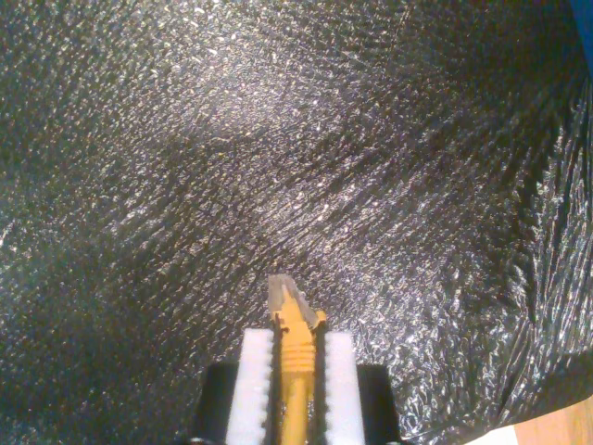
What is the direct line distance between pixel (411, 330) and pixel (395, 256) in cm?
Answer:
4.7cm
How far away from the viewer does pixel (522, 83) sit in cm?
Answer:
35.9cm
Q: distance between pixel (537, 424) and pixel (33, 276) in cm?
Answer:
32.2cm
